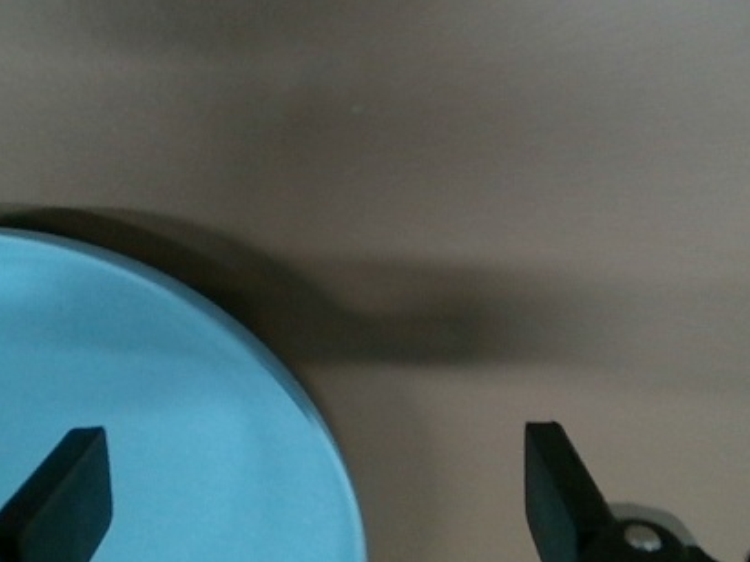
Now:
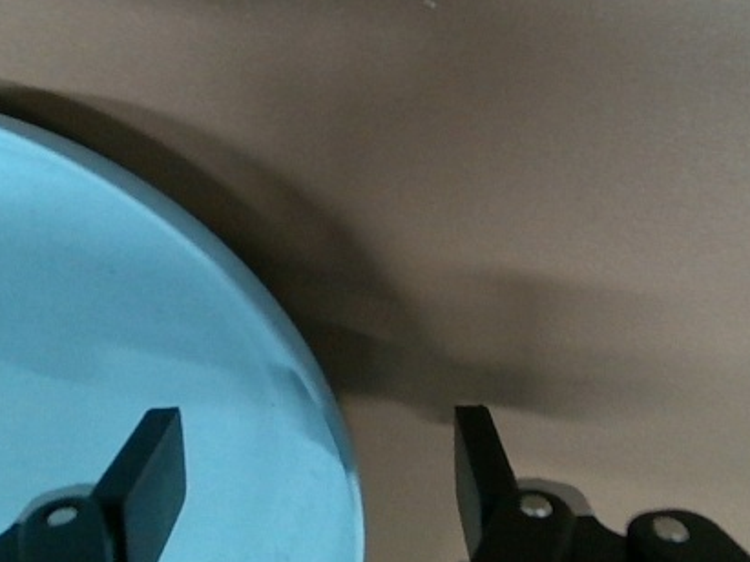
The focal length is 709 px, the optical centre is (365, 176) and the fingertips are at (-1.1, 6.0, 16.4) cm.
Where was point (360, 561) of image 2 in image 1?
[362, 554]
